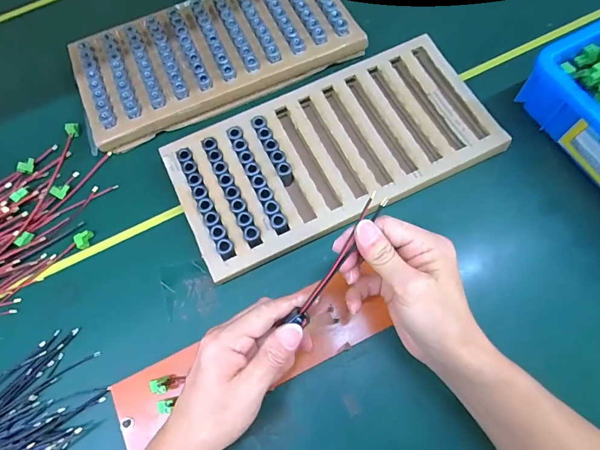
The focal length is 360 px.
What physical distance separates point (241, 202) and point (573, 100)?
0.36 meters

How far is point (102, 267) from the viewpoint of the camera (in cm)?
40.8

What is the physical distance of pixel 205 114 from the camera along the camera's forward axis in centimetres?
46.2

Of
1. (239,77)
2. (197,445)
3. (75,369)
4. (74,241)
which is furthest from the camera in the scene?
(239,77)

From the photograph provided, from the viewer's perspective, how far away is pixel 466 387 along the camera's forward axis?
296mm

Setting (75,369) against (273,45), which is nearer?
(75,369)

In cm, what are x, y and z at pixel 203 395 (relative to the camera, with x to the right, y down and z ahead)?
(-7.1, 12.6, 26.7)

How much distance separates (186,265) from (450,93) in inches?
14.58

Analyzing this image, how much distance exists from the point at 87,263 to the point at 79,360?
104mm

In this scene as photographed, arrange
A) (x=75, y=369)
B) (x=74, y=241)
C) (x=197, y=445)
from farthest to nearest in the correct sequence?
(x=74, y=241) → (x=75, y=369) → (x=197, y=445)

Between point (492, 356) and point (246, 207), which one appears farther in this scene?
point (246, 207)

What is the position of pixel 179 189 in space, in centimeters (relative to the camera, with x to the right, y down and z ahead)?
(-13.7, -4.0, 41.0)

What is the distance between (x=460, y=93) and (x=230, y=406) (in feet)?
1.36

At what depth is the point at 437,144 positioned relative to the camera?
41.8 cm

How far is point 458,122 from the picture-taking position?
0.42 m

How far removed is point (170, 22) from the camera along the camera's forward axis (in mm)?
487

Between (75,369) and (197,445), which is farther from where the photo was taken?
(75,369)

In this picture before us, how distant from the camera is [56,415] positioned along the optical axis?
354mm

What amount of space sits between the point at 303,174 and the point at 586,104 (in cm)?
29.3

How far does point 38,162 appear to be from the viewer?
0.46 meters

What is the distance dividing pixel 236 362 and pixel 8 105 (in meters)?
0.57

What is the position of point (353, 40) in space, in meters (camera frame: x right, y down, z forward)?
(0.068, -0.235, 0.466)

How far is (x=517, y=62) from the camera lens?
478mm
